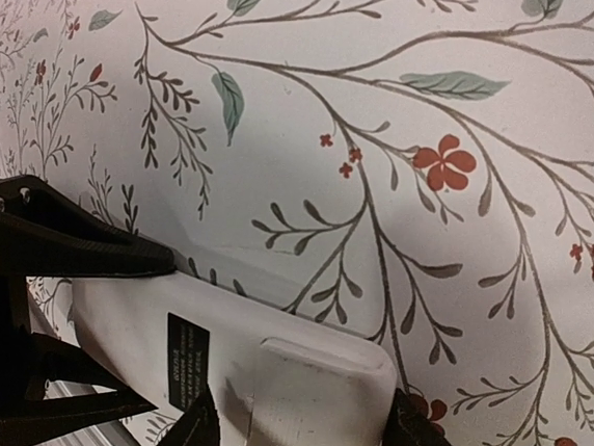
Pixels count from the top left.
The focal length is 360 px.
Right now, the black label at (187,338) is 3.9 cm from the gripper tips.
